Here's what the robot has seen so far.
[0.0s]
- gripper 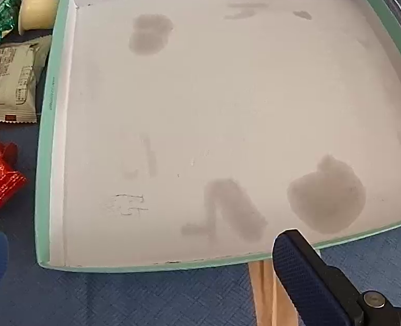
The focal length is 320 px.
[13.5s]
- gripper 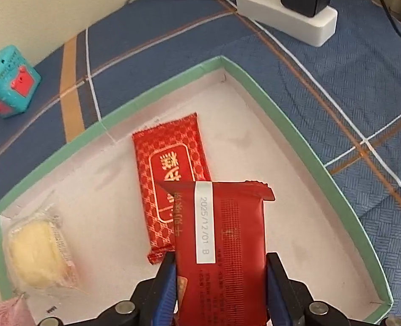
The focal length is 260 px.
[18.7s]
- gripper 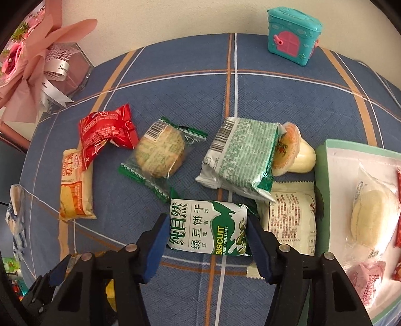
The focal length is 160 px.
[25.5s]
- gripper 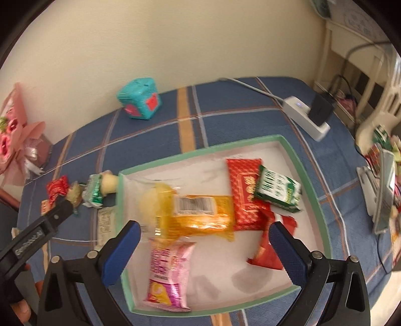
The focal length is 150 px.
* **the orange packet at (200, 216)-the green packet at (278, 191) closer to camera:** orange packet
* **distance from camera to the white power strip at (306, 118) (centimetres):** 25
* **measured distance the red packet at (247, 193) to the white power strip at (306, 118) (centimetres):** 22
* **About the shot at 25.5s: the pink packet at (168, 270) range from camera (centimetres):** 15
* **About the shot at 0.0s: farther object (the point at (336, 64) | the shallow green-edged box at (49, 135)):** point at (336, 64)
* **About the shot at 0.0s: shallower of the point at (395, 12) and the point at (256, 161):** point at (256, 161)
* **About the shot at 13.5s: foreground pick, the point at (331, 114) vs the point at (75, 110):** point at (331, 114)
